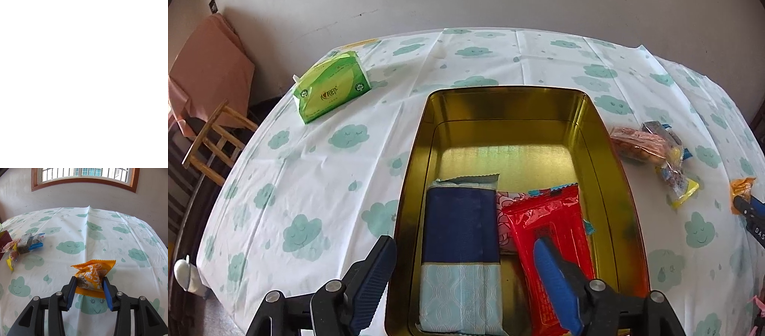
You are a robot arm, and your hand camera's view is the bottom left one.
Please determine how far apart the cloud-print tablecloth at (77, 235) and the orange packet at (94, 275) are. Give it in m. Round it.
approx. 0.15 m
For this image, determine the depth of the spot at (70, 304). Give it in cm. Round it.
approx. 7 cm
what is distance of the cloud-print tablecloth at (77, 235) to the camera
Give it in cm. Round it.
approx. 22 cm
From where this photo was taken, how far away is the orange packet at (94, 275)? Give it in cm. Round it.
approx. 10 cm
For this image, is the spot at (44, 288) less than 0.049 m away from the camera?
nope
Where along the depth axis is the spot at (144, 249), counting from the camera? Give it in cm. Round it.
approx. 19 cm
